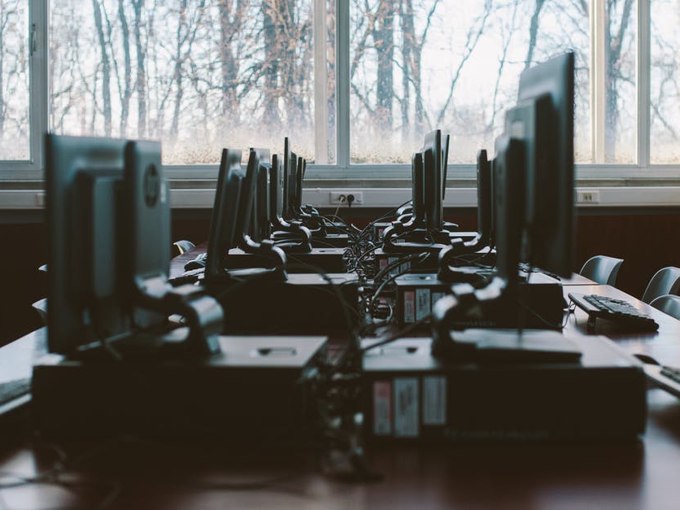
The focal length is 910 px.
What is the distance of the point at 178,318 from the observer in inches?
96.7

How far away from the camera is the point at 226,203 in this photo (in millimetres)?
2247

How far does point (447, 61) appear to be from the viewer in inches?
223

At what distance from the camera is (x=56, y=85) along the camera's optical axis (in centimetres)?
568

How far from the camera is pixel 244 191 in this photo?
8.17ft

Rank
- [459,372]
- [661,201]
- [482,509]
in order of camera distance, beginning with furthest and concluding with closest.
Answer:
1. [661,201]
2. [459,372]
3. [482,509]

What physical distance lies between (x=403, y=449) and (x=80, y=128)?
482 cm

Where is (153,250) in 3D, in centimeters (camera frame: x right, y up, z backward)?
(-32, 1, -157)

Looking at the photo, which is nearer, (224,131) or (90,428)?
(90,428)

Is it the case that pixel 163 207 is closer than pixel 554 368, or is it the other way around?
pixel 554 368

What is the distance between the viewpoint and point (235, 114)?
18.7ft

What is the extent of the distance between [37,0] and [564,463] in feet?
17.0

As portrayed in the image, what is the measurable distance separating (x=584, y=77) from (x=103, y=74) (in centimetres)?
302

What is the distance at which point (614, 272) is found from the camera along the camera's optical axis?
381cm

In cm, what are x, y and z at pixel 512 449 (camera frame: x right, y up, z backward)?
(25, -28, -132)

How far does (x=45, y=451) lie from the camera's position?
135 centimetres

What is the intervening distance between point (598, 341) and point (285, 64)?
4.41 metres

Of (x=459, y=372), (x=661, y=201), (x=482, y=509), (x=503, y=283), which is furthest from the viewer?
(x=661, y=201)

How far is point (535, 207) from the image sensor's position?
1483 millimetres

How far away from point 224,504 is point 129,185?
0.58m

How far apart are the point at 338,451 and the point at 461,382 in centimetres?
21

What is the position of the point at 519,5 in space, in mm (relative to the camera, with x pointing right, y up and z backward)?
(1119, 1558, -5626)

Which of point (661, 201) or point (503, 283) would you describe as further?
point (661, 201)
